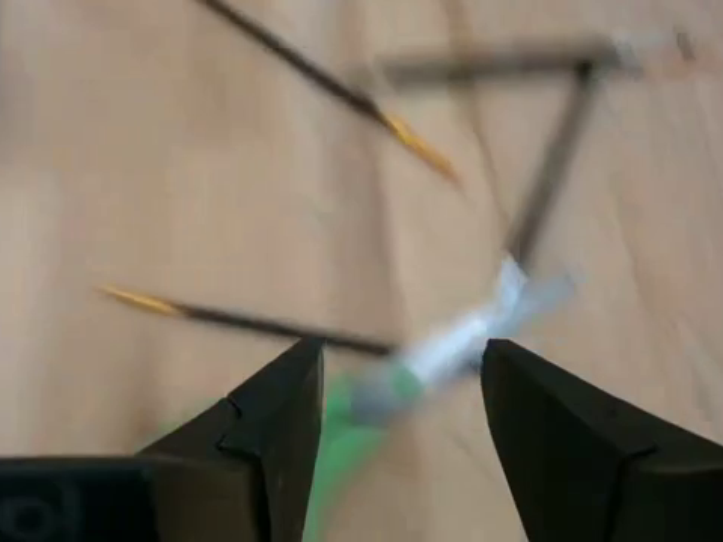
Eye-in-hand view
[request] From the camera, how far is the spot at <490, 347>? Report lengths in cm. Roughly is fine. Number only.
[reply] 10
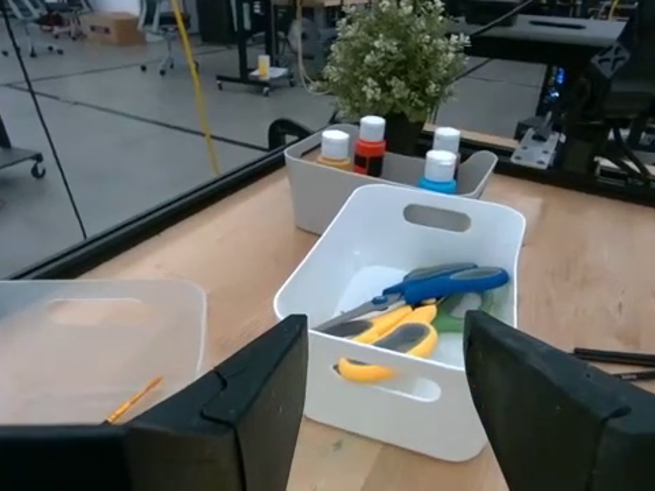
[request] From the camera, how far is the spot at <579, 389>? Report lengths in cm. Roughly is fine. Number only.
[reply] 6
